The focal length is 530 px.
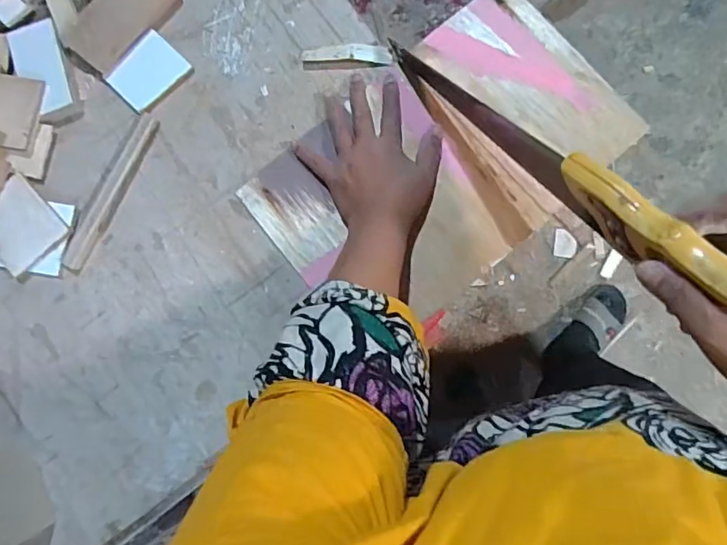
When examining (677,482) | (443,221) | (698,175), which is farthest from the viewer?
(698,175)

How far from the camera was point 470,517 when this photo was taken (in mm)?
224

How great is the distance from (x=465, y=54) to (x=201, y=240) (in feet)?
1.085

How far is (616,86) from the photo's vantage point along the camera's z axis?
115.9cm

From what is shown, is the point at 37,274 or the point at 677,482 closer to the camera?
the point at 677,482

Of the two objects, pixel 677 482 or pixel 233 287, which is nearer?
pixel 677 482

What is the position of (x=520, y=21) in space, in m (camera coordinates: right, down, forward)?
(0.161, -0.256, 0.522)

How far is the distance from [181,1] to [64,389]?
0.422 metres

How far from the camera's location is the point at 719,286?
0.275 metres

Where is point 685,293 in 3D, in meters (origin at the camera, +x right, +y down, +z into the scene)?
(0.185, 0.012, 0.292)

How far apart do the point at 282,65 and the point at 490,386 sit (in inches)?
34.56

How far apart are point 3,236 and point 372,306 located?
16.37 inches

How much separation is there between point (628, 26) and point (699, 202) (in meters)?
0.437

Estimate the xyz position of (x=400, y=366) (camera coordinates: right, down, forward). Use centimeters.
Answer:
(2.6, 6.6, 37.1)

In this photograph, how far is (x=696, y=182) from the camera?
1.131m

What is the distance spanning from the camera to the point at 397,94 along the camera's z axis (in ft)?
1.742

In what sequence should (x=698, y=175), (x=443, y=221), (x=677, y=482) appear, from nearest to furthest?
(x=677, y=482), (x=443, y=221), (x=698, y=175)

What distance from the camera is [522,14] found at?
0.522 meters

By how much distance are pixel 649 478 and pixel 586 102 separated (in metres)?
0.392

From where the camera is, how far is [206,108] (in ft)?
1.833

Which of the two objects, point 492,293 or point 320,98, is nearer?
point 320,98

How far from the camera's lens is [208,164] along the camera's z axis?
21.89 inches

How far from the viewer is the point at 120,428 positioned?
541 millimetres
